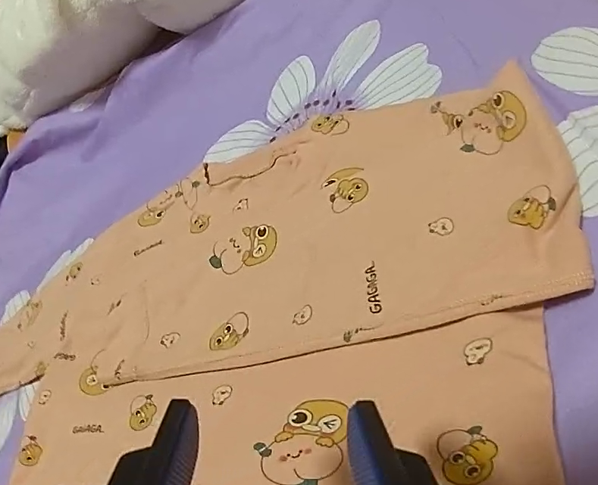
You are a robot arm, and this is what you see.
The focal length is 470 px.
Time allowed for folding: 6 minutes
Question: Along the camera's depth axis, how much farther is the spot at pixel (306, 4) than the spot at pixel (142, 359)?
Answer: My estimate is 0.164 m.

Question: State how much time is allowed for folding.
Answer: 6 minutes

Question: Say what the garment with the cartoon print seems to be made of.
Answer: It seems to be made of a soft knit fabric, probably cotton.

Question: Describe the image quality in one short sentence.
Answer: The image is a little soft and grainy, but the printed patterns are still easy to make out.

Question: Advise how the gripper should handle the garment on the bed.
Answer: Pinch a single edge or hem gently and lift slowly so the fabric doesn't bunch up or snag.

